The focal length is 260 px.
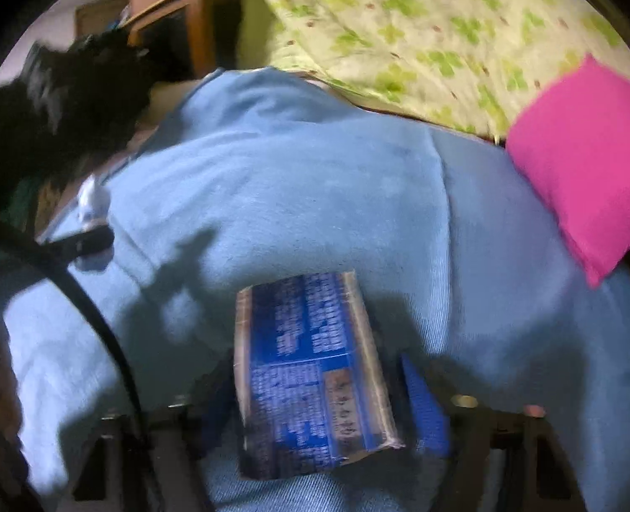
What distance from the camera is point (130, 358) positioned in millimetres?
132

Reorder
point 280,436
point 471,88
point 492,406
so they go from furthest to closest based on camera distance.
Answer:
1. point 471,88
2. point 492,406
3. point 280,436

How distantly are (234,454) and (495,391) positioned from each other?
0.152 m

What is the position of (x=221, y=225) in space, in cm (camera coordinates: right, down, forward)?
(-8.2, -2.8, 21.5)

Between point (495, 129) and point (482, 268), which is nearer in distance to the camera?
point (482, 268)

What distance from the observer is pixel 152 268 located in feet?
0.612

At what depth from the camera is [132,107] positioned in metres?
0.430

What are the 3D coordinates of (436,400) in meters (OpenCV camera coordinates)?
(0.040, 0.046, 0.067)

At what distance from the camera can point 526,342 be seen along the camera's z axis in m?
0.127

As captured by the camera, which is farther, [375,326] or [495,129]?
[495,129]

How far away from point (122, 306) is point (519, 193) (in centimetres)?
47.3

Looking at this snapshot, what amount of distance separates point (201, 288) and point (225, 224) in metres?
0.068

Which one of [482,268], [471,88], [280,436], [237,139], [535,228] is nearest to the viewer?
[280,436]

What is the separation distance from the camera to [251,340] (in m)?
0.104

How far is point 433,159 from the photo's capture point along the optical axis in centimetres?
29.4

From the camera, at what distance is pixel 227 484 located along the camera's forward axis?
0.084m

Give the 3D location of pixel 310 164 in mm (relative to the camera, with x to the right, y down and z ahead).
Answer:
(-5, -105, 282)

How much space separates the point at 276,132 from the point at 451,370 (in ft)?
1.265

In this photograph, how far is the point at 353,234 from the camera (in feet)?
0.653

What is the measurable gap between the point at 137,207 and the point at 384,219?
0.267 metres

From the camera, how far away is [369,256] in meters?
0.182

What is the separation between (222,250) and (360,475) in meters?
0.179

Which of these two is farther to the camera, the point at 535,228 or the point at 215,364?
the point at 535,228
